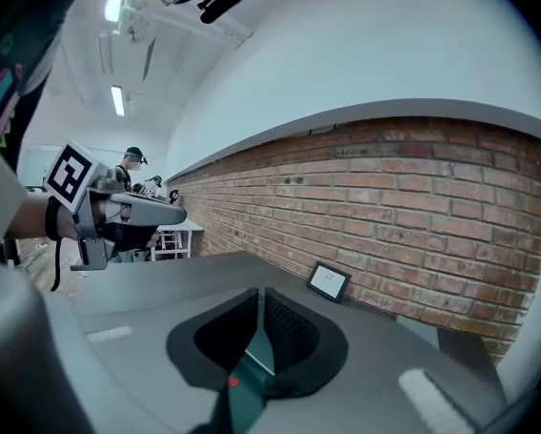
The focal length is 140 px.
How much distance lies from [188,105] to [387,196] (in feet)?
11.28

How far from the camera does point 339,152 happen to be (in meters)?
0.52

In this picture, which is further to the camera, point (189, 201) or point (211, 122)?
point (189, 201)

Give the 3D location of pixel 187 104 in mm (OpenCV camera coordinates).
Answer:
(-1726, -2392, 2278)

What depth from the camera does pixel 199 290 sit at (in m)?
0.41

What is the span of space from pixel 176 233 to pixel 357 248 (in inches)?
57.95

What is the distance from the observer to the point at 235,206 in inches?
38.86

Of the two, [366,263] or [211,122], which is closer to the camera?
[366,263]

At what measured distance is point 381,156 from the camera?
0.41 m

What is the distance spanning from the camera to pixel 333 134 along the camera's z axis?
531 millimetres

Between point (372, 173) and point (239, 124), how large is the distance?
0.77m

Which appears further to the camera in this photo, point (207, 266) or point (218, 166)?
point (218, 166)

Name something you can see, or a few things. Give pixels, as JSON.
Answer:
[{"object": "green box", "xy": [252, 362]}, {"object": "brick wall", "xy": [413, 196]}, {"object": "knife", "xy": [232, 381]}]

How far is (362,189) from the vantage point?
464 millimetres

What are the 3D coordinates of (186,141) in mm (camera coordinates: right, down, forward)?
(-1208, -1098, 1737)

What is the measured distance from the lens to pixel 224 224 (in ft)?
3.57

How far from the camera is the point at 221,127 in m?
0.95

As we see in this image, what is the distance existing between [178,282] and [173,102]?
3.68 meters
